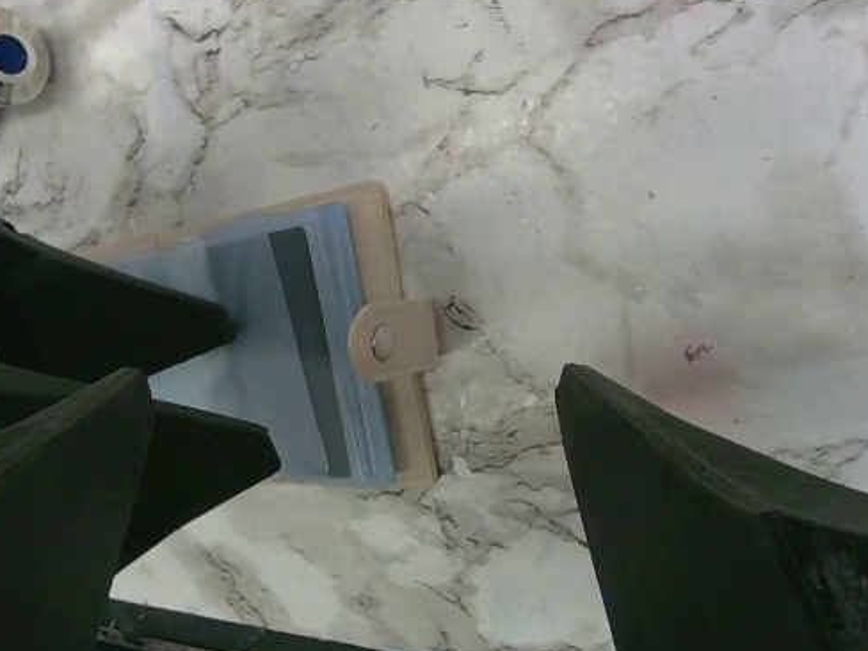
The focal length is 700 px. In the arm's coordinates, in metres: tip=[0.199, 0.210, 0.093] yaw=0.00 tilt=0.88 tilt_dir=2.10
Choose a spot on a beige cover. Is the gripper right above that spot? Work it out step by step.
Beige cover: pixel (369, 205)
Spot straight below the gripper: (494, 324)
Offset right in the picture ≈ -0.043 m
Offset up in the picture ≈ 0.037 m
Picture right, in the arm's axes = (cos(yaw), sin(yaw)) = (cos(0.00), sin(0.00)) = (1.000, 0.000)
Picture up, in the arm's axes = (-sin(yaw), cos(yaw)) = (0.000, 1.000)
Move = offset right · picture right + offset up · picture up = -0.043 · (1.000, 0.000) + 0.037 · (0.000, 1.000) = (-0.043, 0.037) m
Goal = tip + move = (0.199, 0.210) + (-0.043, 0.037) = (0.156, 0.247) m
Length of the move = √((-0.043)² + 0.037²) = 0.057 m
Lined up (within 0.02 m)? 0.057 ≥ 0.02, so no
